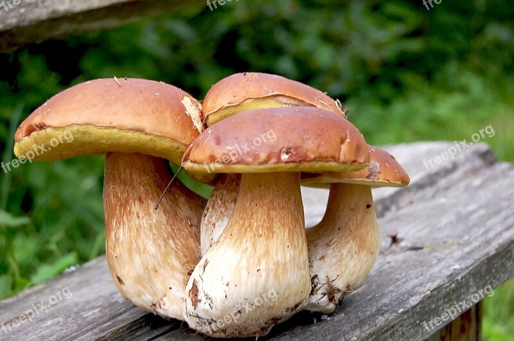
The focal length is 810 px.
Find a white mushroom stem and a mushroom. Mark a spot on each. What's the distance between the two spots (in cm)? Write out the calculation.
White mushroom stem: at (150, 232), depth ~ 51.9 cm
Mushroom: at (132, 178), depth ~ 52.7 cm
Offset across the image ~ 3.7 cm
Depth offset = 52.7 - 51.9 = 0.8 cm
Total distance = sqrt(offset across the image**2 + depth offset**2) = sqrt(3.7**2 + 0.8**2) = 3.8 cm
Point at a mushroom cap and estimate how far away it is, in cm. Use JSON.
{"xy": [113, 121], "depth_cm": 45.7}
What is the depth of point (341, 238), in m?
0.533
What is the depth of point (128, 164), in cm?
52.7
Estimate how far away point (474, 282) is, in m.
0.602
